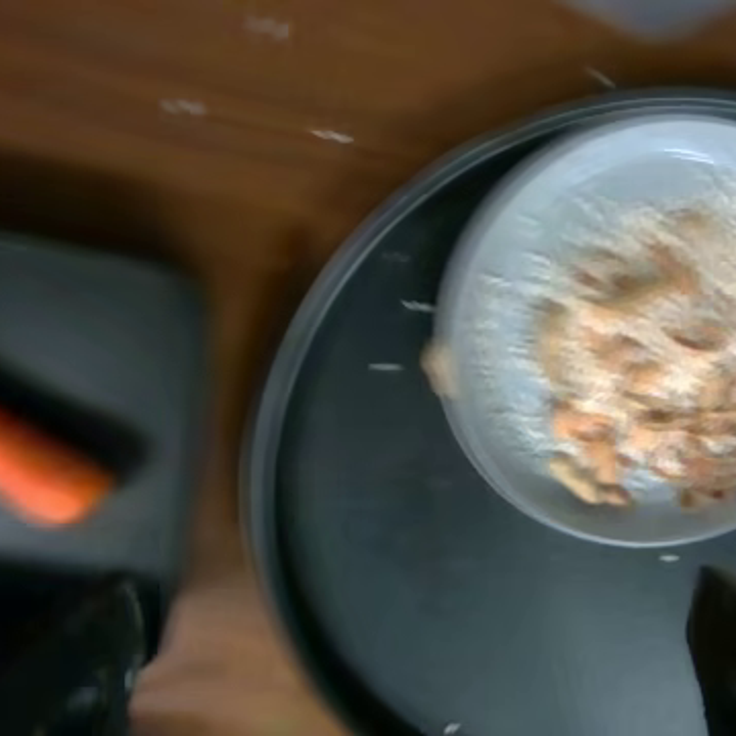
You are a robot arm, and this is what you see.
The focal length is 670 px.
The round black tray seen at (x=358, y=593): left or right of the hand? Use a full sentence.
In this image, the round black tray seen at (x=358, y=593) sits on the gripper's left.
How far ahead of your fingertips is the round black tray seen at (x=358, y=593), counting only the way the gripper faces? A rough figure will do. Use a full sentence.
Along the tool axis, the round black tray seen at (x=358, y=593) sits beyond the tool tip by 18 centimetres.
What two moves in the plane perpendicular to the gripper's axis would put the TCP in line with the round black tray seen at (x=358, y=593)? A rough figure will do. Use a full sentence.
In gripper coordinates, pointing the fingers straight at the round black tray seen at (x=358, y=593) calls for a shift of 3 centimetres left and 17 centimetres down.
